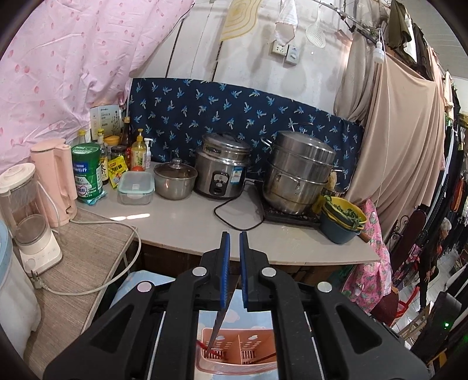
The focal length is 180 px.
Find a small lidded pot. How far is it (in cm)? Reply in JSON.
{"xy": [175, 181], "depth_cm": 67.4}
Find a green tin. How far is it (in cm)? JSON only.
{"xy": [86, 169], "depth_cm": 45.7}
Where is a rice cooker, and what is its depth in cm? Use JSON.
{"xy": [222, 169], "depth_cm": 72.3}
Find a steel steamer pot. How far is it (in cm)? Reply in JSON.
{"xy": [298, 172], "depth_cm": 65.4}
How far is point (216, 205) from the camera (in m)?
0.76
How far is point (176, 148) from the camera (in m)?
1.00
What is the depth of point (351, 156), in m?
0.92
